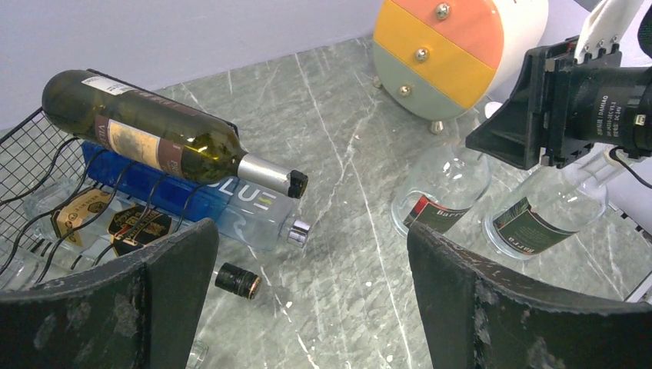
<question>I wonder if pixel column 383, row 30 is further away from the camera than pixel column 276, row 267.</question>
<answer>Yes</answer>
<question>From this vantage point, how far off is pixel column 512, row 128?</question>
<answer>0.301 meters</answer>
<question>Which lies at a shorter distance from the camera: pixel column 416, row 127 or pixel column 81, row 227?</question>
<answer>Pixel column 81, row 227</answer>
